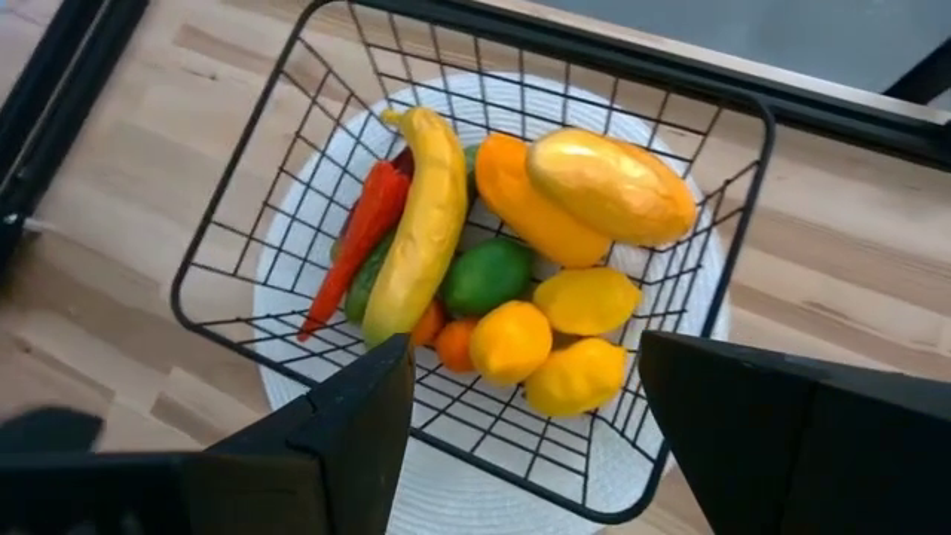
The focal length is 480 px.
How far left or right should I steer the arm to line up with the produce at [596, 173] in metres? 0.051 m right
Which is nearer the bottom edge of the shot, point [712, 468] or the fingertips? point [712, 468]
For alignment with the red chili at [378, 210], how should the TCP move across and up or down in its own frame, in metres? 0.085 m left, 0.024 m down
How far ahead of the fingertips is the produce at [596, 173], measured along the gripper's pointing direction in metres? 0.171 m
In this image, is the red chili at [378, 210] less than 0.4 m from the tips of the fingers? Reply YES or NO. YES
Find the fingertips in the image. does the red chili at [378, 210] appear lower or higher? higher
